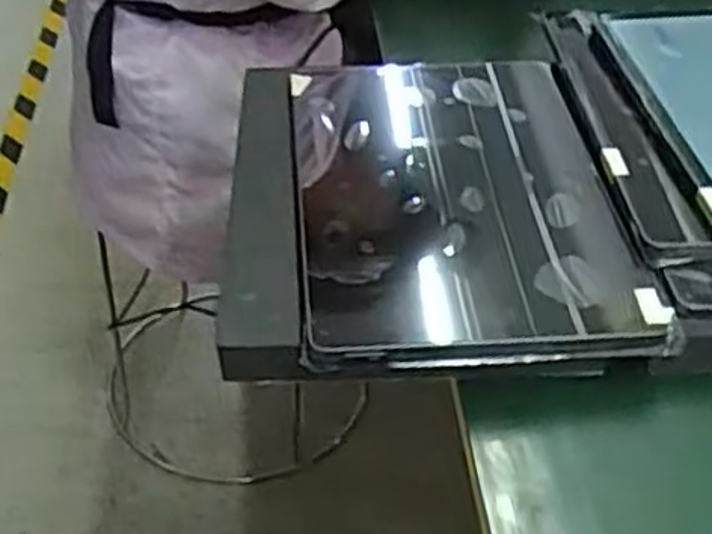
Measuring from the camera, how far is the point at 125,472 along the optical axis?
134.7 centimetres

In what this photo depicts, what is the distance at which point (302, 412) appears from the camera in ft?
4.35

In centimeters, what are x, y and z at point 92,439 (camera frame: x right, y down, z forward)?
(-37.9, 24.8, 138.9)

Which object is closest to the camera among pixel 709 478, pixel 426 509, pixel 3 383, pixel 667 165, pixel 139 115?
pixel 709 478

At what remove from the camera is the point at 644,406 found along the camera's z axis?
1.522 ft

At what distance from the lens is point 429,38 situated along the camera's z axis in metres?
0.88

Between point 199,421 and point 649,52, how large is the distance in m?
0.96

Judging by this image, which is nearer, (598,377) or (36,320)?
(598,377)

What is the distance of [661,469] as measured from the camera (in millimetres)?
436

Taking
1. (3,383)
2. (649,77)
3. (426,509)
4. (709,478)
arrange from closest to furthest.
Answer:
(709,478), (649,77), (426,509), (3,383)

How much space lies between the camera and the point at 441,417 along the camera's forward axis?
128.0 cm

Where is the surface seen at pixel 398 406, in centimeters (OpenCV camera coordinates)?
(5.8, 18.8, 130.5)

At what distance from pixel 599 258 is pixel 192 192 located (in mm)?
539

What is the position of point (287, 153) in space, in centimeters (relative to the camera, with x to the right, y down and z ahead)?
(-4.1, -6.9, 58.1)

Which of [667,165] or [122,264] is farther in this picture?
[122,264]

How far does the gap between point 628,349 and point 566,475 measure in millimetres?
65

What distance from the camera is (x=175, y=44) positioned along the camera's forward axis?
0.88 meters

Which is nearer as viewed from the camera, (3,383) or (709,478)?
(709,478)

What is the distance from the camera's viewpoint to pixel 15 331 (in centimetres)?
158.1

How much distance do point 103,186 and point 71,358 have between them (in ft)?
1.86

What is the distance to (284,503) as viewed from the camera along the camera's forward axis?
1303 millimetres

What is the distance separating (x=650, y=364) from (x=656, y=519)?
0.265 feet

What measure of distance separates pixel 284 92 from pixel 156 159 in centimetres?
36.0
